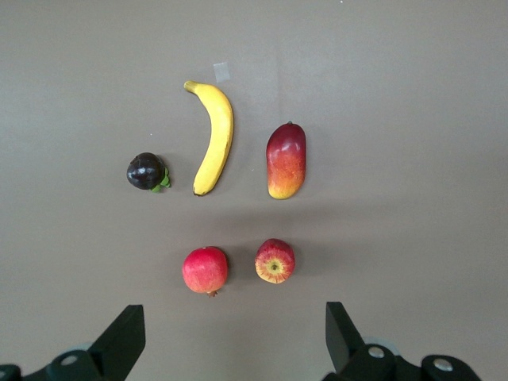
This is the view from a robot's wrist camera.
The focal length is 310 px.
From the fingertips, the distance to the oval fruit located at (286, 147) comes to 334 millimetres.
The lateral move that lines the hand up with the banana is 61 millimetres to the left.
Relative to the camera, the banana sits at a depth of 490 millimetres.
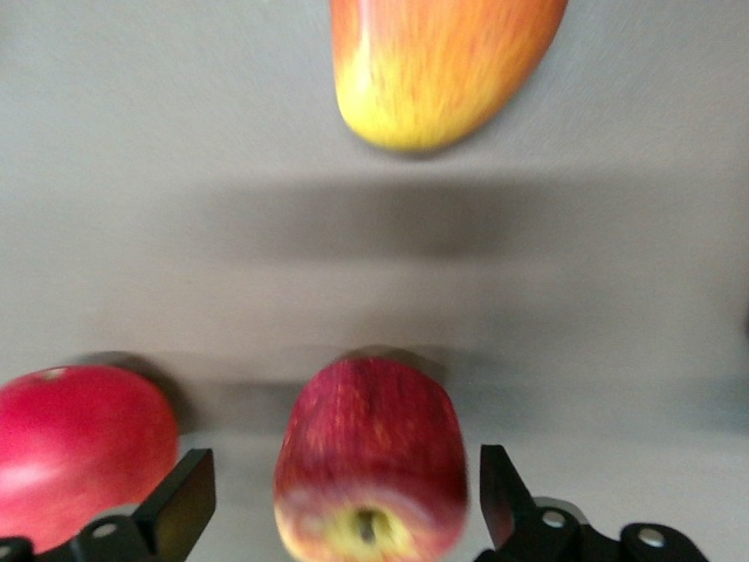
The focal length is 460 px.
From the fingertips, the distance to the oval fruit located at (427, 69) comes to 129 millimetres.
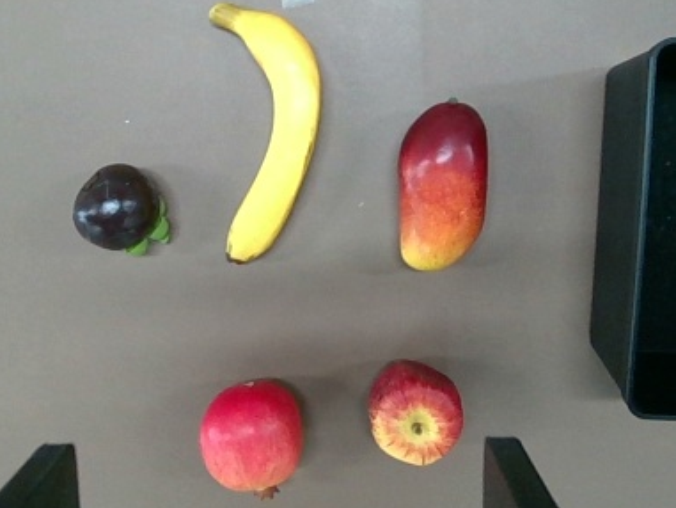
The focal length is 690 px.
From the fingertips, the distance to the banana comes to 363 millimetres.
